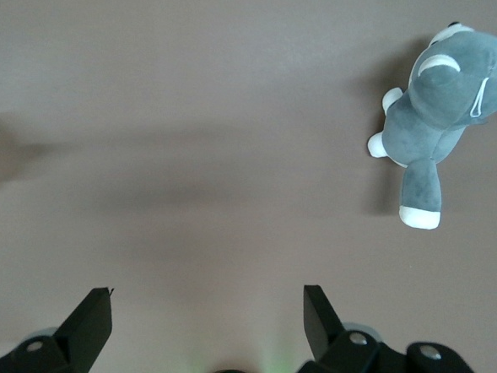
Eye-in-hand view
Along the direction of approach, how far does the toy @ x=449, y=96 lie ahead of the tips? A rough figure will do. Close to 229 mm.
In image terms, is the toy @ x=449, y=96 left of the end effector? (yes/no) no
In the hand cam, gripper up or down to aim squarely at the toy @ x=449, y=96? Head up to aim at the toy @ x=449, y=96.
